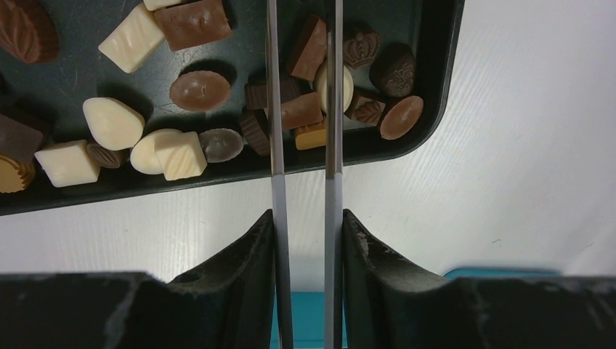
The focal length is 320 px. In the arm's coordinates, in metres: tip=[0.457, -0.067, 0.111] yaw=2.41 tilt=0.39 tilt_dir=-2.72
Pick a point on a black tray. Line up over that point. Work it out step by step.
Black tray: at (52, 86)
Spot straight below the gripper: (289, 139)
Gap right in the picture ≈ -0.142 m
Gap up in the picture ≈ 0.044 m
Picture right, in the arm's axes = (cos(yaw), sin(yaw)) = (cos(2.41), sin(2.41)) = (-0.744, 0.668)
Picture up, in the arm's axes = (-sin(yaw), cos(yaw)) = (-0.668, -0.744)
Move = gap right · picture right + gap up · picture up = -0.142 · (-0.744, 0.668) + 0.044 · (-0.668, -0.744) = (0.076, -0.128) m
Target = tip + move = (0.457, -0.067) + (0.076, -0.128) = (0.533, -0.195) m
Distance to move = √(0.076² + (-0.128)²) = 0.149 m
Lined up before moving (within 0.02 m)? 0.149 ≥ 0.02, so no
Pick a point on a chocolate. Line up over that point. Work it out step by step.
Chocolate: at (193, 23)
Spot straight below the gripper: (289, 139)
Gap right in the picture ≈ -0.050 m
Gap up in the picture ≈ 0.078 m
Picture right, in the arm's axes = (cos(yaw), sin(yaw)) = (cos(2.41), sin(2.41)) = (-0.744, 0.668)
Picture up, in the arm's axes = (-sin(yaw), cos(yaw)) = (-0.668, -0.744)
Move = gap right · picture right + gap up · picture up = -0.050 · (-0.744, 0.668) + 0.078 · (-0.668, -0.744) = (-0.015, -0.091) m
Target = tip + move = (0.457, -0.067) + (-0.015, -0.091) = (0.442, -0.158) m
Distance to move = √((-0.015)² + (-0.091)²) = 0.092 m
Lined up before moving (within 0.02 m)? 0.092 ≥ 0.02, so no
